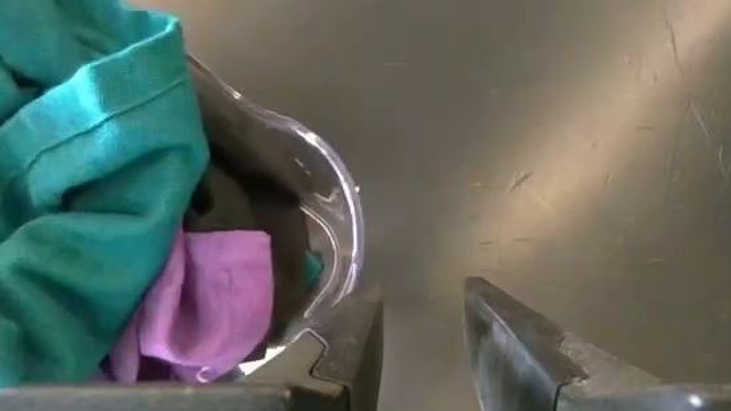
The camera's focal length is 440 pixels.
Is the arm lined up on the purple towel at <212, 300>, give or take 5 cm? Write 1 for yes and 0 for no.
0
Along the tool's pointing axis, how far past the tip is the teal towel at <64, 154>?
1.3 cm.
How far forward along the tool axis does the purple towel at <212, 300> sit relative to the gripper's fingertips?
2.0 cm.
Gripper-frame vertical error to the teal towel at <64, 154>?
Up 3.4 cm.
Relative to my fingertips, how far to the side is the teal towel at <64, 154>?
Left 9.3 cm.
